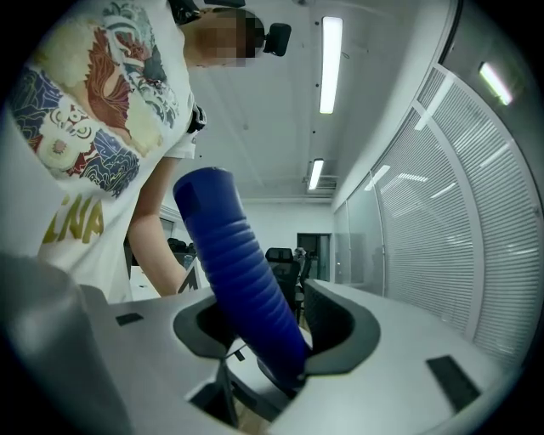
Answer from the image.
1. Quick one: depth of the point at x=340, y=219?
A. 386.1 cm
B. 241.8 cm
A
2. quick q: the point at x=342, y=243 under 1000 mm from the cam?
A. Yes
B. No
B
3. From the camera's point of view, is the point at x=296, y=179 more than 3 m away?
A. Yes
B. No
A
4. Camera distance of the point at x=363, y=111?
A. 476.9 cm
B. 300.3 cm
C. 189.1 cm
C
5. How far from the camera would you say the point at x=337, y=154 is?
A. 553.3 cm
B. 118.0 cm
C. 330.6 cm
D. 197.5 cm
C
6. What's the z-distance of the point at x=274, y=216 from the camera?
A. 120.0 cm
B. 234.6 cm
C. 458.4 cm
C
